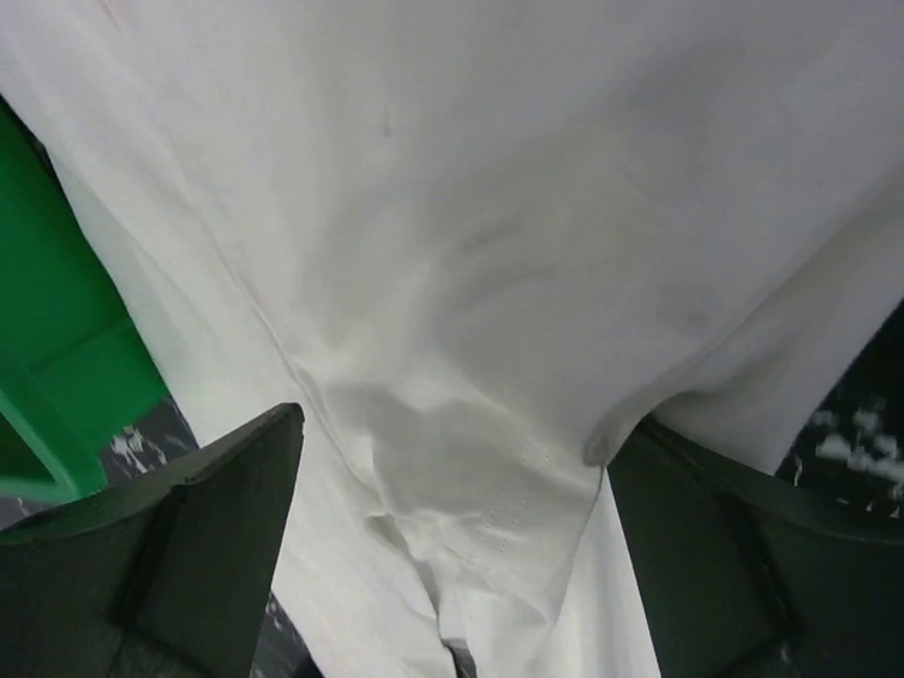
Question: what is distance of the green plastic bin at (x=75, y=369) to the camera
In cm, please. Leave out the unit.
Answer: 20.0

